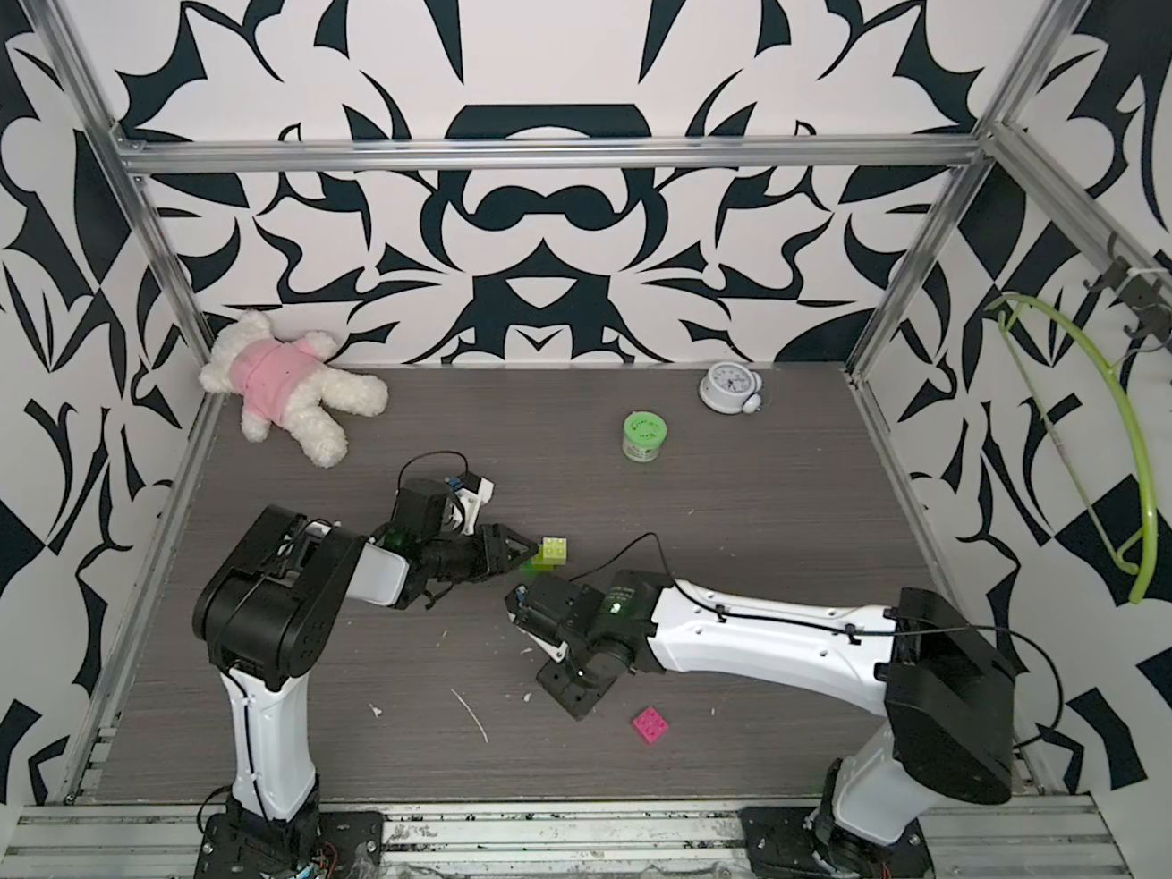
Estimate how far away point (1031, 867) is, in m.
0.743
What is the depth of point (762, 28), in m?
0.842
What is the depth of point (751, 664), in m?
0.522
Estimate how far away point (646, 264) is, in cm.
111.6
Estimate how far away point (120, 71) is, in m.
0.881
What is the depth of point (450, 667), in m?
0.889
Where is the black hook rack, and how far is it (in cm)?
(1141, 291), 69.5 cm
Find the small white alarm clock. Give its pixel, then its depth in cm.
(732, 387), 115.6 cm
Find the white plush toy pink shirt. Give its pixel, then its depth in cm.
(277, 380), 108.0 cm
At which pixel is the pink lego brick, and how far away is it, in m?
(649, 725), 0.821 m
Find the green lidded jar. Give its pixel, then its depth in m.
(644, 431), 1.080 m
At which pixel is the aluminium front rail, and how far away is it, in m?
(50, 851), 0.765 m
